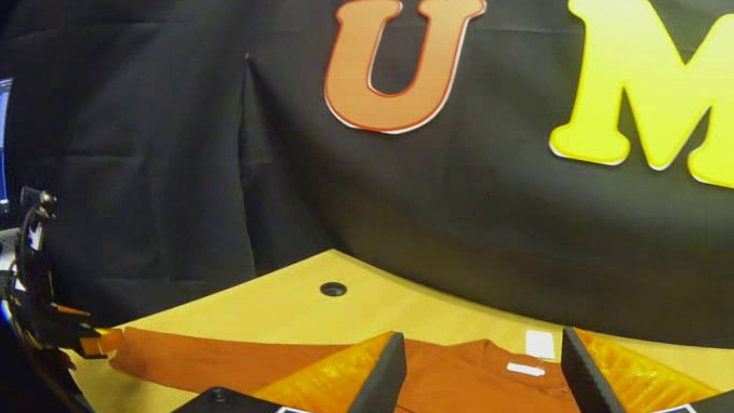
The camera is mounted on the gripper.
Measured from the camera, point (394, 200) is 62 centimeters away.
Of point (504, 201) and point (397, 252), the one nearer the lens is point (504, 201).
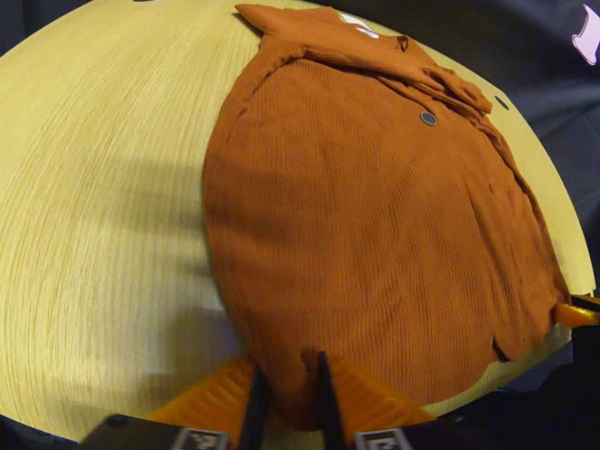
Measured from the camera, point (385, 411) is 8 centimeters away.
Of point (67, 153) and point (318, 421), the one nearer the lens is point (318, 421).
